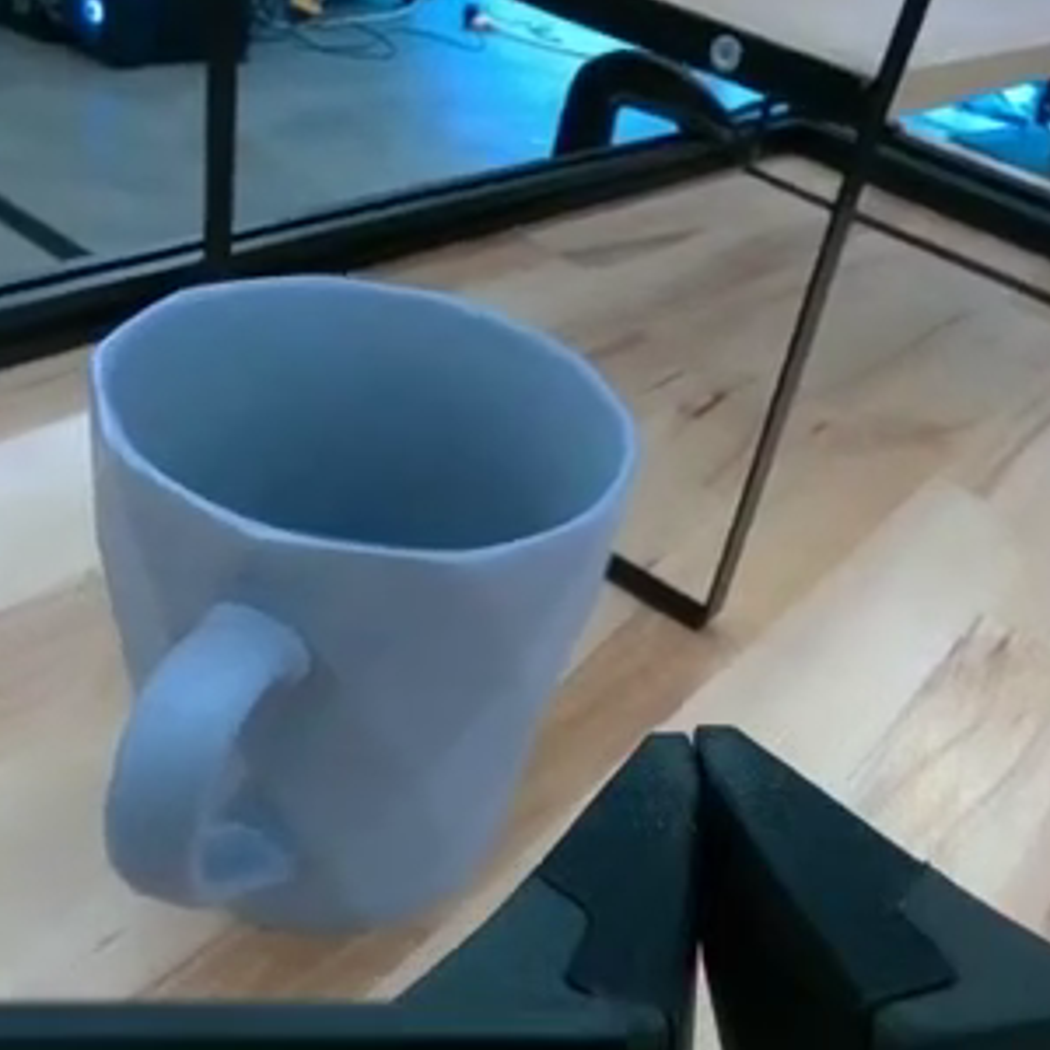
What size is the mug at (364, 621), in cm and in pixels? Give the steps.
Real size ≈ 12.1 cm
Endpoints: (364, 281), (364, 925)
Apparent size = 925 - 281 = 644 px
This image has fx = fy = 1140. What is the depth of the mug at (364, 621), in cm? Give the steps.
Distance from the camera = focal length · real size / apparent size = 1140 · 12.1 / 644 = 21.4 cm
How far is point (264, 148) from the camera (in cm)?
289.1
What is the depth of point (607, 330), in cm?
45.8
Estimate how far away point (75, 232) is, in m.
2.303
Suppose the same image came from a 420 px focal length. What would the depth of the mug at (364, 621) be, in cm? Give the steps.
Distance from the camera = focal length · real size / apparent size = 420 · 12.1 / 644 = 7.9 cm
